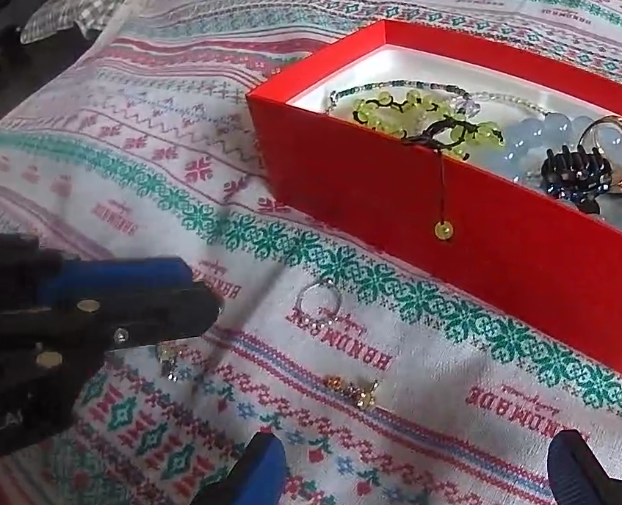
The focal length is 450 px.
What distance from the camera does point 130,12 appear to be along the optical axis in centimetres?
64.6

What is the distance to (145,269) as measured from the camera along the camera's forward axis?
157mm

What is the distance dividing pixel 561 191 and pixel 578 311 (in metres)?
0.04

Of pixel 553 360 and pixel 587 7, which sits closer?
pixel 553 360

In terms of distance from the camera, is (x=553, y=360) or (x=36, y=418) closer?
(x=36, y=418)

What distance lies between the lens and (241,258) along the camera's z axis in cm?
19.2

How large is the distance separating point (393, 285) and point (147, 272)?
3.54 inches

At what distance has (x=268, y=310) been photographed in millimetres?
170

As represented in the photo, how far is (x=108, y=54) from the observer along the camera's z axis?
38.0 cm

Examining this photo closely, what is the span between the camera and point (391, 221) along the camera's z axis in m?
0.16

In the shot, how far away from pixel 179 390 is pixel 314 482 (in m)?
0.06

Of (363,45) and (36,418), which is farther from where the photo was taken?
(363,45)

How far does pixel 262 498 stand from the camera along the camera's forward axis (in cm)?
9.2

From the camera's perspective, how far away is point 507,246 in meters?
0.13

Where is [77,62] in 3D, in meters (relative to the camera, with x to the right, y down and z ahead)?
(-0.406, -0.324, 0.644)

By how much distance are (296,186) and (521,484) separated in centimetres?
14.5

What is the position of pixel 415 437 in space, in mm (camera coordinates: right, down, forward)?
(31, 57, 129)
